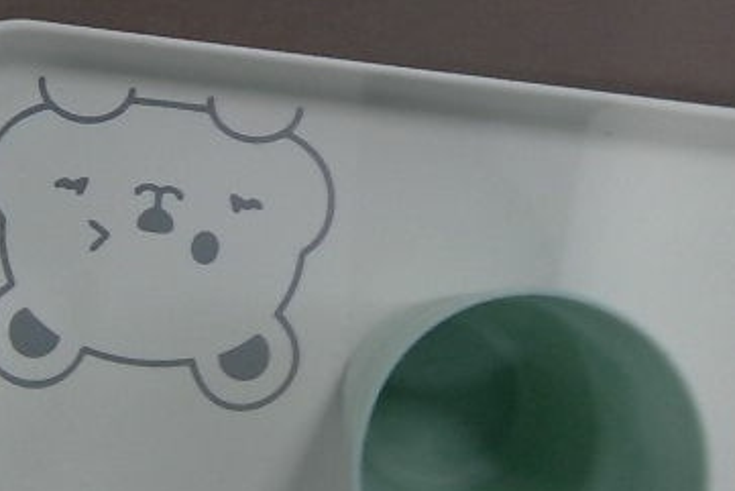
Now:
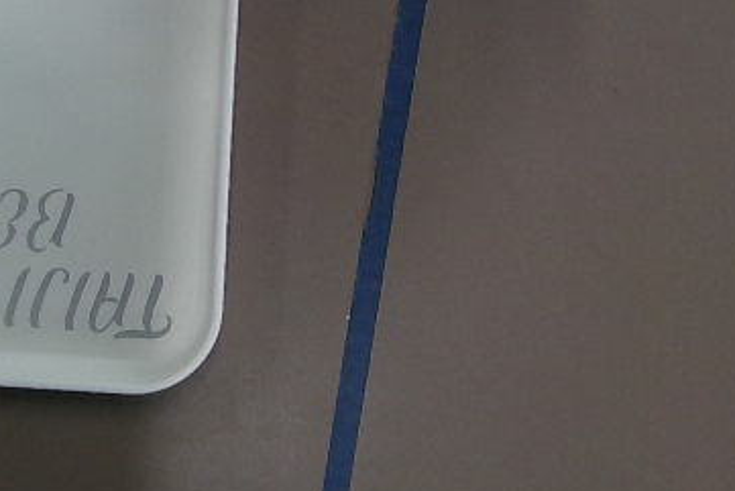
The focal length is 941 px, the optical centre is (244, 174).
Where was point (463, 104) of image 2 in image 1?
out of view
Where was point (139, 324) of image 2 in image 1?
out of view
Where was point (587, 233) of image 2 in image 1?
out of view
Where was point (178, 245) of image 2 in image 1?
out of view
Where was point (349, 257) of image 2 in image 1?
out of view
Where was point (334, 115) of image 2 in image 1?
out of view
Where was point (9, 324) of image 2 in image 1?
out of view
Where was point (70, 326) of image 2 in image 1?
out of view
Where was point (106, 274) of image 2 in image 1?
out of view
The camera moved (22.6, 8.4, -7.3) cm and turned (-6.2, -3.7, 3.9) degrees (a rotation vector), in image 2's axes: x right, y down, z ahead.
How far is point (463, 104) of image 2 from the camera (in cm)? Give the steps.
Same point in image 1: out of view, so can't triangulate
Depth ~ 34.9 cm
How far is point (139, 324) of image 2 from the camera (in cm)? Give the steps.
Same point in image 1: out of view, so can't triangulate
Depth ~ 35.8 cm
